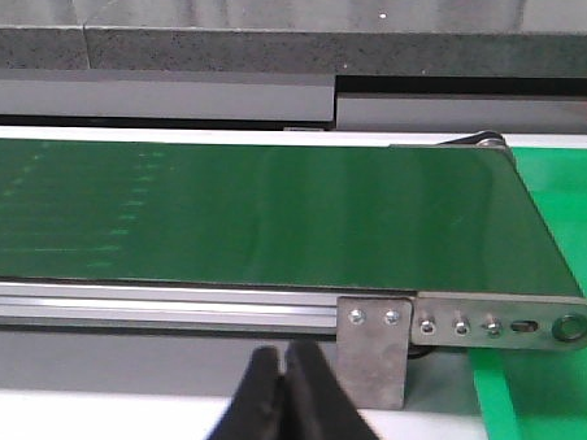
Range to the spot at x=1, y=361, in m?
Its depth is about 0.347 m.
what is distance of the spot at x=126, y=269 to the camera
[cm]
I'd say 30.0 cm.
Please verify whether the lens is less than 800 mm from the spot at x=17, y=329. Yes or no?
yes
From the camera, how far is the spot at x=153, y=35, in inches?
Somewhere near 21.7 in.
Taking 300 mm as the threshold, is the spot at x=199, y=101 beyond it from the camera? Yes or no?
yes
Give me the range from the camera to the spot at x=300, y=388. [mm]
Depth: 95 mm.
